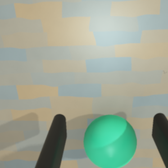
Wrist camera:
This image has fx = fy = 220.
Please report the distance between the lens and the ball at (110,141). 0.153 metres
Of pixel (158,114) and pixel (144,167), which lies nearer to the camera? pixel (158,114)
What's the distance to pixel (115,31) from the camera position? 0.166 metres
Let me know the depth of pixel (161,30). 0.162 metres
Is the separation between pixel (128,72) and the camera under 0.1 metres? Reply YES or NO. NO
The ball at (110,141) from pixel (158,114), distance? 0.041 metres
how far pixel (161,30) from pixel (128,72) 0.041 metres
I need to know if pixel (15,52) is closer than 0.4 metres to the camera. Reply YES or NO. YES
